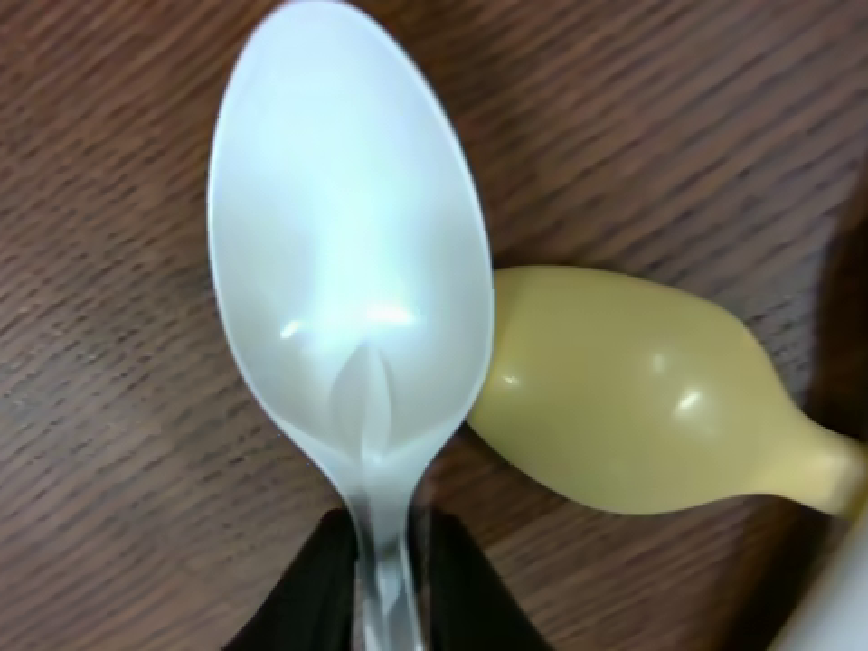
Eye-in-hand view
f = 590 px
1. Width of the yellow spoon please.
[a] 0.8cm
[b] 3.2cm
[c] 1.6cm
b
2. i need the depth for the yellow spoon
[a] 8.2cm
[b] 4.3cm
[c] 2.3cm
a
